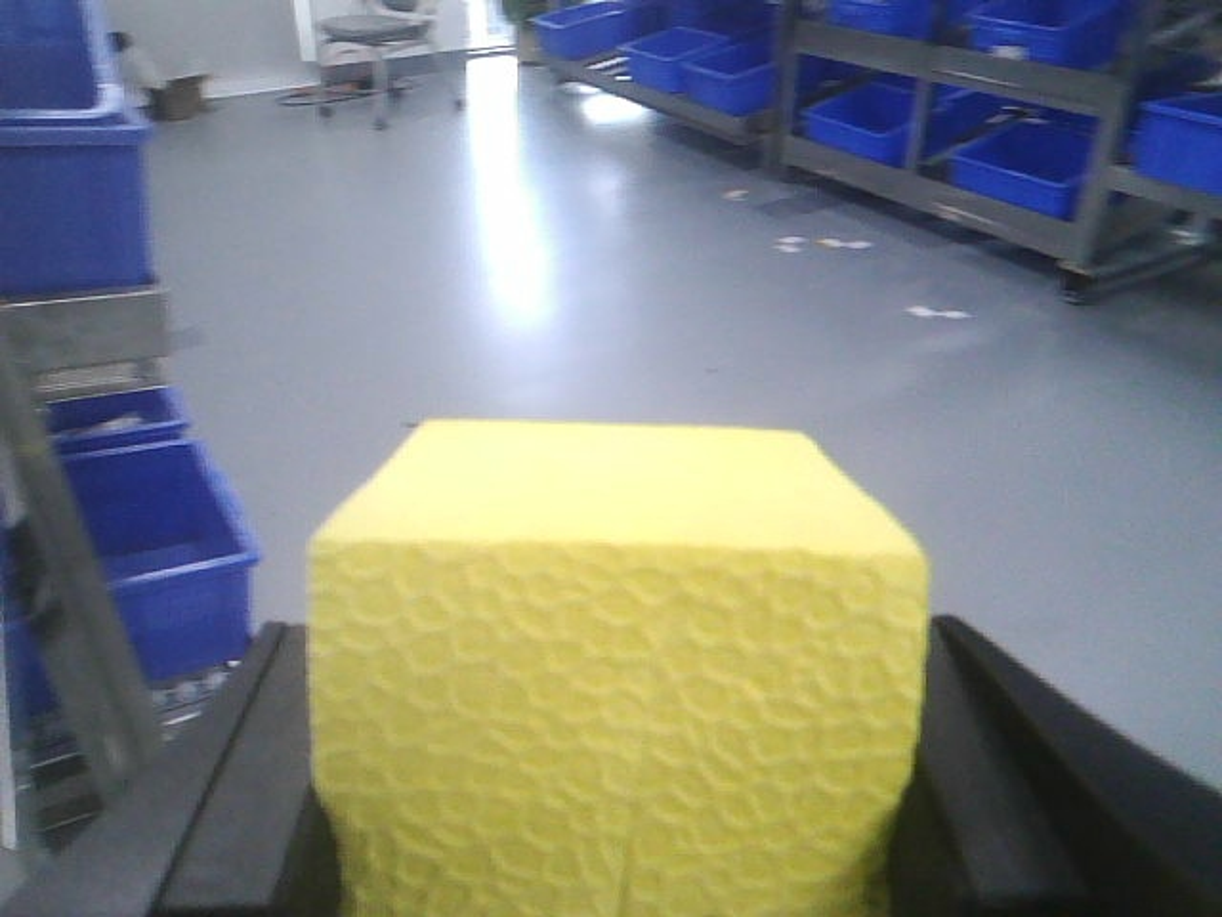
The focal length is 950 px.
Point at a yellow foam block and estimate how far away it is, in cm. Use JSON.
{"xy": [611, 575], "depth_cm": 7.9}
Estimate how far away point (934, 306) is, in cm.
257.6
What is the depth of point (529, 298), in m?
2.717
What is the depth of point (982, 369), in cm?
227.2
